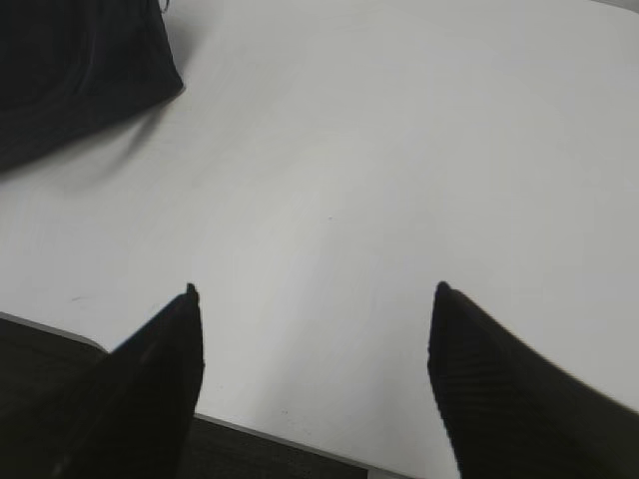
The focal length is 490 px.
What's the range from the camera to the spot at pixel (517,453) (centimeters)? Digits only. 7.6
What's the range from the camera to the spot at pixel (422,111) (centimeters)? Digits only. 48.8
What's the range from the camera to the spot at pixel (229,340) (centimeters)? Digits only. 34.0
What's the range from the camera to the spot at pixel (462,217) (centimeters)? Digits only. 41.9
What's the range from the camera to the spot at pixel (586,121) (centimeters)? Digits only. 50.4
What's the range from the camera to the spot at pixel (237,244) (centimeters)? Digits only. 38.2
distance the spot at pixel (237,244) and the spot at pixel (229,340)
In centimeters, please. Digits only. 7.7
please estimate depth for the spot at pixel (340,258)
In centimeters, please. Digits only. 38.4
